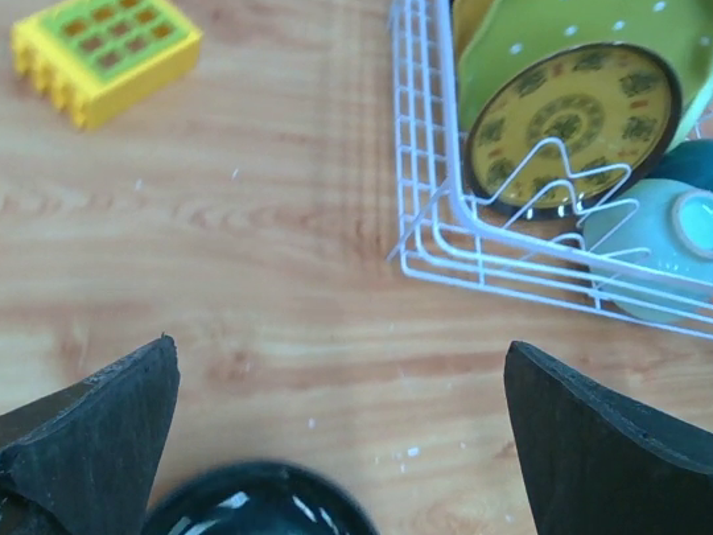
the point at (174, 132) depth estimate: 15.1 inches
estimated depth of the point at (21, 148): 13.3 inches
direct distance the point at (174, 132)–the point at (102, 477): 12.7 inches
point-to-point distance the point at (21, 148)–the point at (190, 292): 5.2 inches
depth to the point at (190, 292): 13.5 inches
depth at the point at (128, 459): 4.4 inches
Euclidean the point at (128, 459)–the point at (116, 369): 0.7 inches
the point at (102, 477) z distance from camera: 3.9 inches
